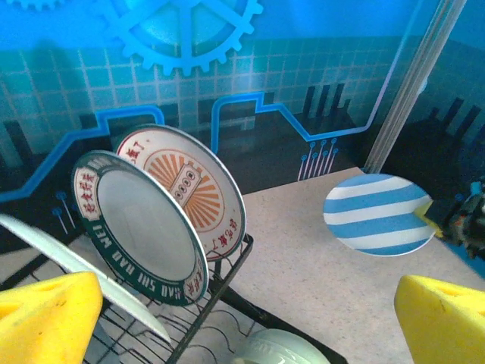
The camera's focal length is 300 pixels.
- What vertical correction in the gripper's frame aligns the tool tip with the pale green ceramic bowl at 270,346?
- down by 11.2 inches
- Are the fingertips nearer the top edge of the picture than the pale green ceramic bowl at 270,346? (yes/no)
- yes
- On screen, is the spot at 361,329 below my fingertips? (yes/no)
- yes
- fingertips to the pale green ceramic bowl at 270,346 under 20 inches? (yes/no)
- yes
